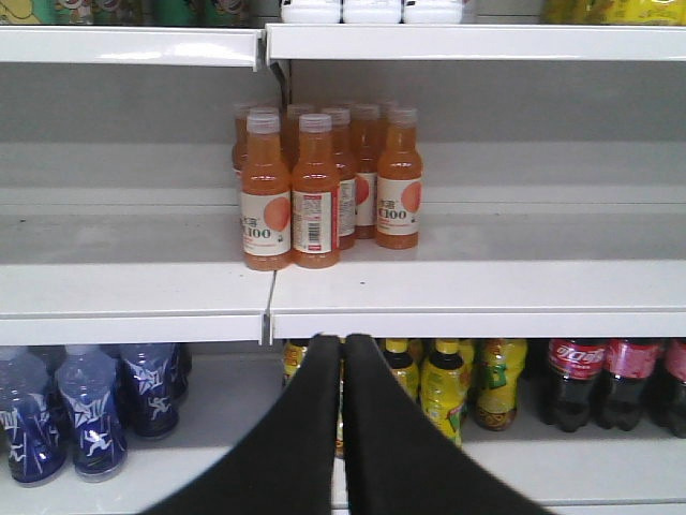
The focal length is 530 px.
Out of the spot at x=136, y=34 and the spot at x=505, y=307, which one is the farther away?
I'd go with the spot at x=505, y=307.
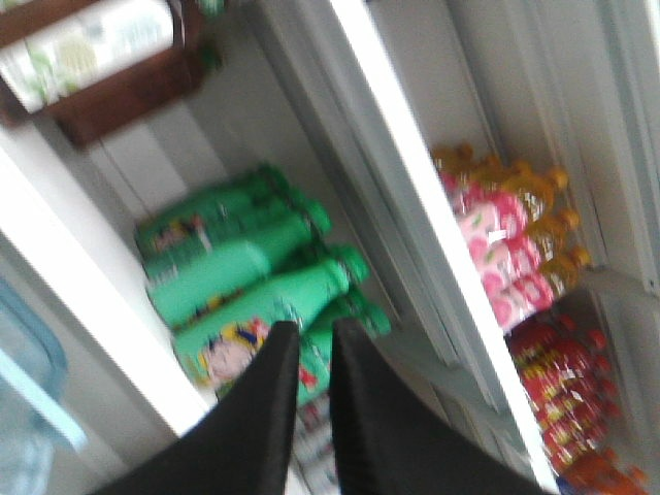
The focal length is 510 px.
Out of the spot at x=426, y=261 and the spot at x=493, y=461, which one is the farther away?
I'd go with the spot at x=426, y=261.
